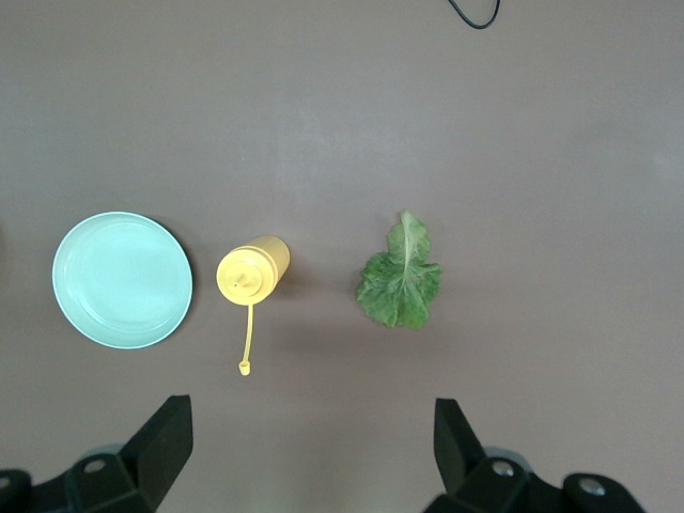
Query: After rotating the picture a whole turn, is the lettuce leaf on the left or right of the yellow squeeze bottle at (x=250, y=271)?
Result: right
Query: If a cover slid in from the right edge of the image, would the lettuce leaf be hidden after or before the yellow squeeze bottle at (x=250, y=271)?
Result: before
